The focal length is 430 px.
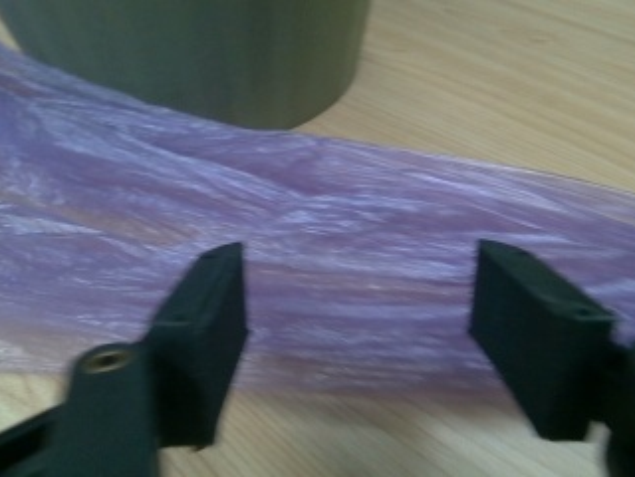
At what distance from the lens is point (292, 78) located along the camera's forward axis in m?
0.179

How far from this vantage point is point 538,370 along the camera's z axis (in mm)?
74

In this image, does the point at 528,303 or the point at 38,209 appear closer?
the point at 528,303

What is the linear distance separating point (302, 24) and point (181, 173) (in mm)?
73

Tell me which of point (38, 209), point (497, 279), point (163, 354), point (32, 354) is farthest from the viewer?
point (38, 209)

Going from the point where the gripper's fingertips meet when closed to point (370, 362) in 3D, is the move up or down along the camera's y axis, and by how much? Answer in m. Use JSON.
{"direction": "down", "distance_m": 0.031}

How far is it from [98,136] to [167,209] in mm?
47

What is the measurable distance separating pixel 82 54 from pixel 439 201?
5.76 inches

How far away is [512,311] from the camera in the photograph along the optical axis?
0.082m

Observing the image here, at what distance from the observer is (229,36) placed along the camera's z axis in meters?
0.152

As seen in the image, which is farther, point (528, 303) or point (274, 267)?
point (274, 267)

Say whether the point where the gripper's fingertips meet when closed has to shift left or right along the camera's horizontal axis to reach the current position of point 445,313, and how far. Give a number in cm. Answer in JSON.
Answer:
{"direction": "right", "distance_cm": 3.1}

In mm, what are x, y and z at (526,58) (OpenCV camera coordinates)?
(118, -101, 241)

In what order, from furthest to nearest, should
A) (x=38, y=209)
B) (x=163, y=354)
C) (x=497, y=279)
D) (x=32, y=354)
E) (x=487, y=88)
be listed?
(x=487, y=88) → (x=38, y=209) → (x=32, y=354) → (x=497, y=279) → (x=163, y=354)

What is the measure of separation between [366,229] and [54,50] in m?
0.137

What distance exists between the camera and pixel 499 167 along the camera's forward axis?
0.586 ft

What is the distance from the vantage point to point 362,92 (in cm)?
21.6

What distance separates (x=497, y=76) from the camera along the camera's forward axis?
0.229 m

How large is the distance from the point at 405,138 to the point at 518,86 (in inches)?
3.12

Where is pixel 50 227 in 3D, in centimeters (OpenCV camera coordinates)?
(-9.5, -0.4, 15.5)

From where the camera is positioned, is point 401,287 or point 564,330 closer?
point 564,330

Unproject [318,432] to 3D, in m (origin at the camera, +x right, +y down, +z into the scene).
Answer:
(0.000, 0.054, 0.120)

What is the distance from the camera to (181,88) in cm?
16.9

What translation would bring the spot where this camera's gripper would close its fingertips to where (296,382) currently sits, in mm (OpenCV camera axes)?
(-16, 36, 15)

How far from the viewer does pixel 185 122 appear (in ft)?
0.593

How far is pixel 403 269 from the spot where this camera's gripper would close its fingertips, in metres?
0.042

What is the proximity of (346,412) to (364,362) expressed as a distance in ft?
0.050
